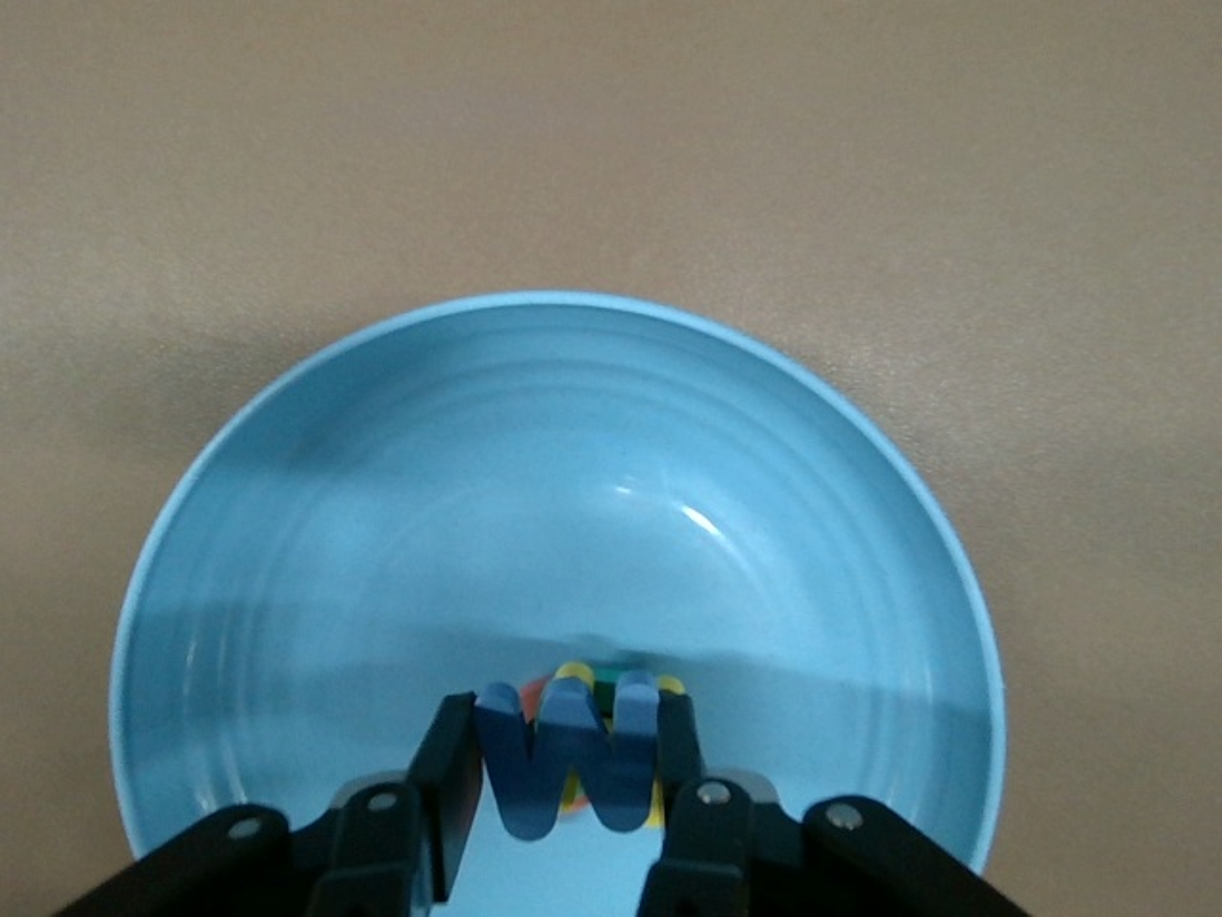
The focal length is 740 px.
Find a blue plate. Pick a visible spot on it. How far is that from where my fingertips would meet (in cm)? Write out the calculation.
Where the fingertips would meet: at (566, 730), depth ≈ 16.4 cm
Blue plate: at (510, 486), depth ≈ 17.8 cm
Ahead = object depth - fingertip depth = 17.8 - 16.4 = 1.4 cm
Right of the fingertips ≈ -1.4 cm
Down from the fingertips ≈ -5.4 cm
Straight-line distance = √(ahead² + right² + down²) = √(1.4² + (-1.4)² + (-5.4)²) = 5.8 cm
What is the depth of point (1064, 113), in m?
0.170
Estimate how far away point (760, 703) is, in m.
0.179
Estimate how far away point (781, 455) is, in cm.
16.8
